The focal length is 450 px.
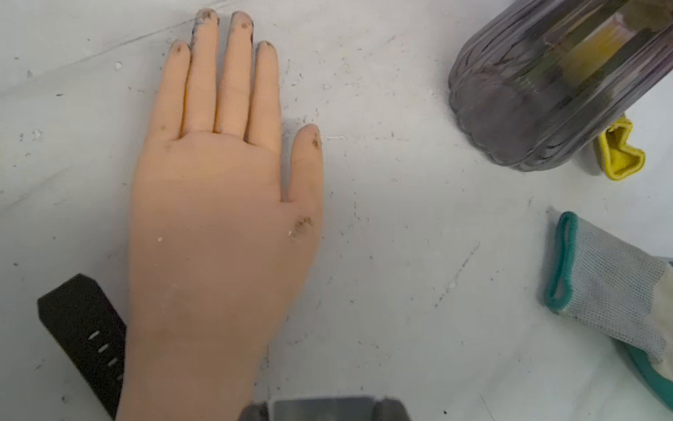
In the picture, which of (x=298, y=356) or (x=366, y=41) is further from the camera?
(x=366, y=41)

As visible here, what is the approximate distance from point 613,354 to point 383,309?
0.157m

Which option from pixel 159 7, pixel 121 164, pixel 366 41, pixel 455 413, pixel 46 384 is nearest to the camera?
pixel 46 384

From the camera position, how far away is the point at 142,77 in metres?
0.234

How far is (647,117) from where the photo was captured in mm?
413

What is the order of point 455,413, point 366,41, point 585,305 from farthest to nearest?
point 366,41, point 585,305, point 455,413

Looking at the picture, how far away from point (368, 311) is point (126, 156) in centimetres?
14.1

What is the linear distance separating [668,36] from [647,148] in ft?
0.649

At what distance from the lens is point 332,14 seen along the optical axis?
308mm

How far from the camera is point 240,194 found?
0.655 ft

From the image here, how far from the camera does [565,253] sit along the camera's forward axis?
287mm

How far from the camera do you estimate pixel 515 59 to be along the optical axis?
27.3cm

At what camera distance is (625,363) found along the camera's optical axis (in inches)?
11.41

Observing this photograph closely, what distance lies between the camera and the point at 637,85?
0.249 meters

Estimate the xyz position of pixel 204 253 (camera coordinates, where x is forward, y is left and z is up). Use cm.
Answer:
(18.5, 5.5, -1.6)

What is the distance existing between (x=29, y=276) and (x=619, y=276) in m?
0.322

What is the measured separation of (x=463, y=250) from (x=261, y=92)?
14.6cm

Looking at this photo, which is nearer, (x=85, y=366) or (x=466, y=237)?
(x=85, y=366)

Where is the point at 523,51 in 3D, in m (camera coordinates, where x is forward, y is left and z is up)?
(0.269, -0.112, 0.090)

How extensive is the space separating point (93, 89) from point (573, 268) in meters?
0.289

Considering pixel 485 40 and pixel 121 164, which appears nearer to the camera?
pixel 121 164

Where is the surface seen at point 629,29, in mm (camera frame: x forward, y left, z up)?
(229, -149, 87)

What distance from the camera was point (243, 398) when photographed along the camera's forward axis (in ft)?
0.556
